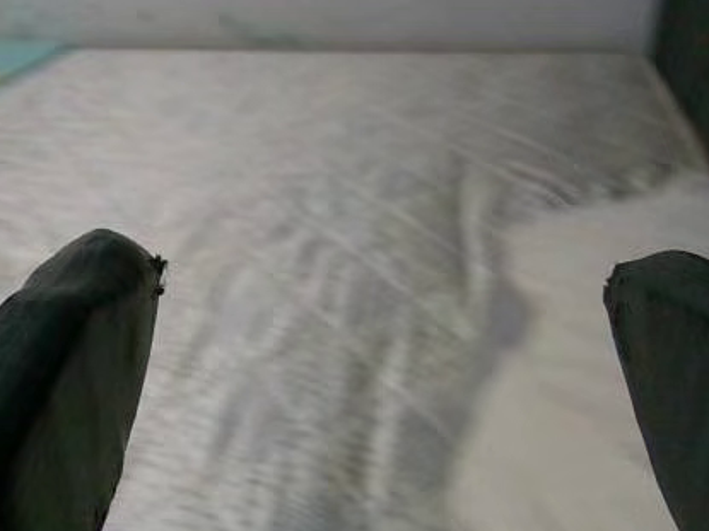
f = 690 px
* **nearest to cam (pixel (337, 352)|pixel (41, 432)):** pixel (41, 432)
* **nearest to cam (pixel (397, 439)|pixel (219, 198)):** pixel (397, 439)
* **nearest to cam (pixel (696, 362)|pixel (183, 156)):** pixel (696, 362)
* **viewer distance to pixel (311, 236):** 83.1 cm
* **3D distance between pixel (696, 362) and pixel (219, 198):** 86.6 cm
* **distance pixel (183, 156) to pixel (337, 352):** 49.0 cm
